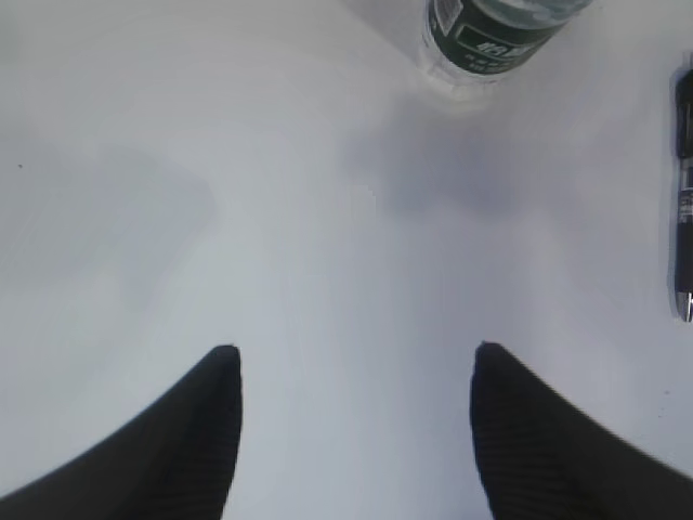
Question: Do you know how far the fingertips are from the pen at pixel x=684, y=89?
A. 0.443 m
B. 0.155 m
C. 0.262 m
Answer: C.

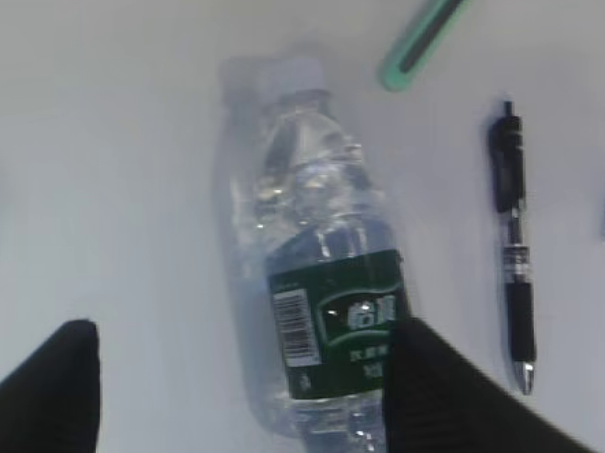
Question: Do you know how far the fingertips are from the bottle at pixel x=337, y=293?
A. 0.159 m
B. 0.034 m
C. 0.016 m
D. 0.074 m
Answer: A.

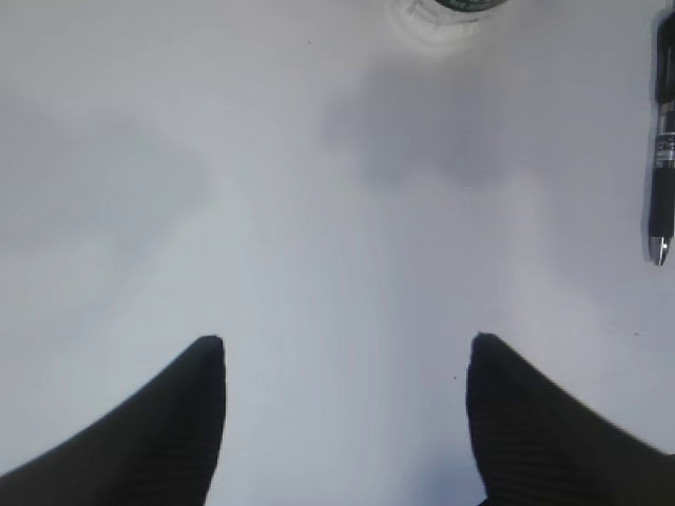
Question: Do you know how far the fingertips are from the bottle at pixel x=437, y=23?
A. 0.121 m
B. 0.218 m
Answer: B.

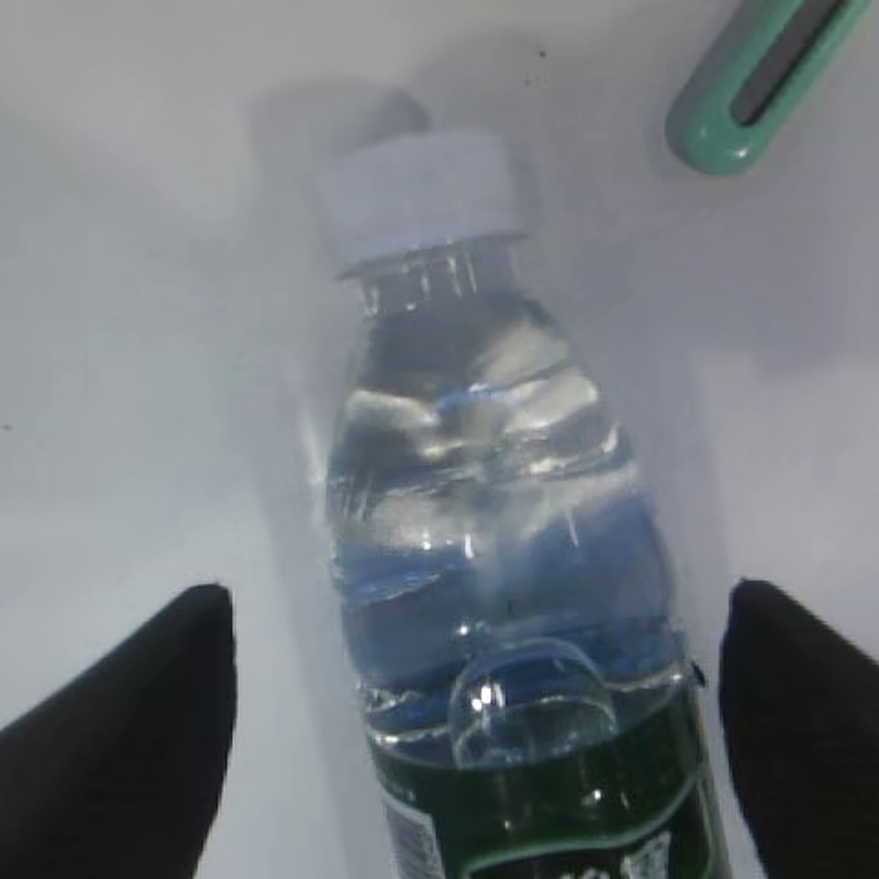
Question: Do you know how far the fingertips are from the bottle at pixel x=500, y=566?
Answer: 0.019 m

